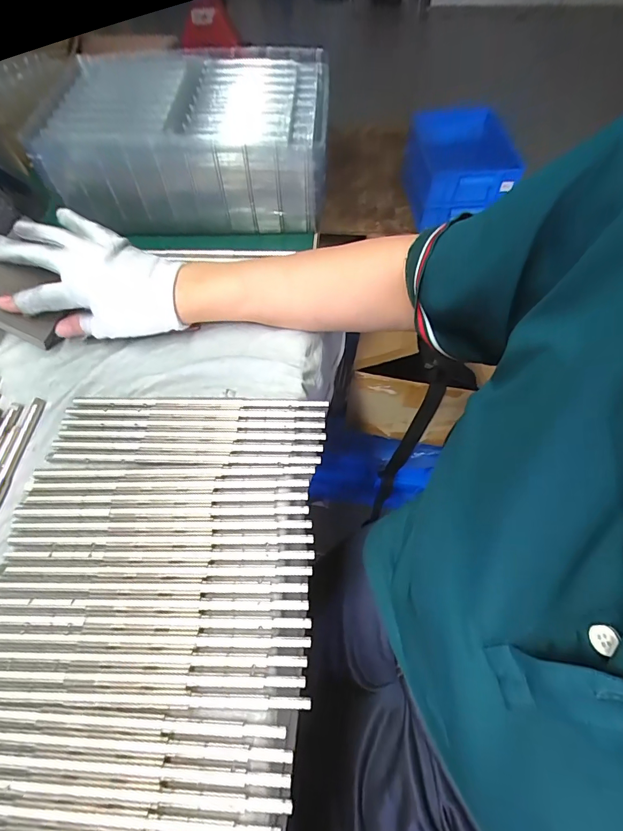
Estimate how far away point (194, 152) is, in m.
0.411
